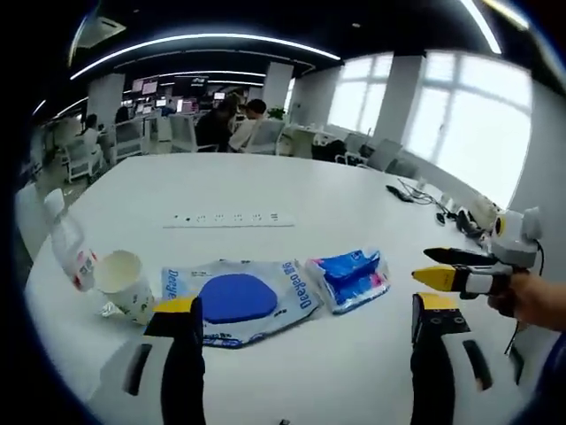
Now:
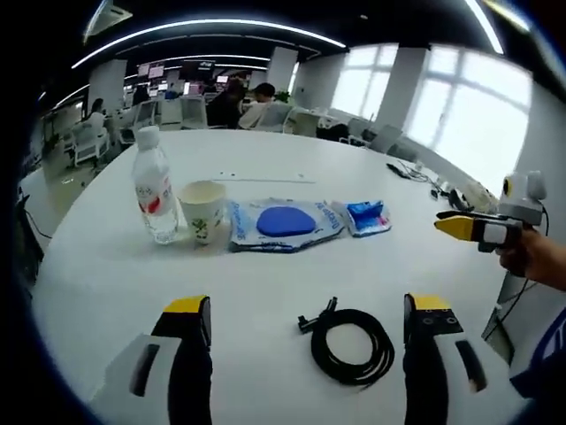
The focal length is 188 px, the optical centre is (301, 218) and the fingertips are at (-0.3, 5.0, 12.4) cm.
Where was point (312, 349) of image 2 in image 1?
out of view
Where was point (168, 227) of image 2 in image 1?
[101, 301]
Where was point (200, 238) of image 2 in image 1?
[132, 319]
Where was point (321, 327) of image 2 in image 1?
out of view
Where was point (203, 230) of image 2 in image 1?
[129, 315]
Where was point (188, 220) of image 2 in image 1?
[112, 301]
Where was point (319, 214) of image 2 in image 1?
[285, 285]
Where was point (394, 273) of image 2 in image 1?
[388, 354]
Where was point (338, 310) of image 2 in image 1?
out of view
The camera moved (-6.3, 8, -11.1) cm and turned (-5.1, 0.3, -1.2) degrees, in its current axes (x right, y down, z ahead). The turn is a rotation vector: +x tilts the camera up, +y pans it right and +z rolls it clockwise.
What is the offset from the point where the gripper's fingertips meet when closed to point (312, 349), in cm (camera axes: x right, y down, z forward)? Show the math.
In image 1: out of view, so can't triangulate
Depth: about 17.1 cm
Right of the camera: about 1.2 cm
Down from the camera: about 14.4 cm
From the fingertips = (right, down, depth) - fingertips = (1.2, 14.4, 17.1) - (-0.3, 5.0, 12.4) = (1.5, 9.4, 4.7) cm
Is that point where the fingertips would close? no
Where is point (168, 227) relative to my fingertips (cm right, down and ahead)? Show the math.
In image 1: (101, 301)
Lens distortion: too large to triangulate
Depth: about 23.0 cm
Right of the camera: about -20.0 cm
Down from the camera: about 1.3 cm
From the fingertips = (right, down, depth) - fingertips = (-20.0, 1.3, 23.0) - (-0.3, 5.0, 12.4) = (-19.7, -3.7, 10.6) cm
Is that point where the fingertips would close? no
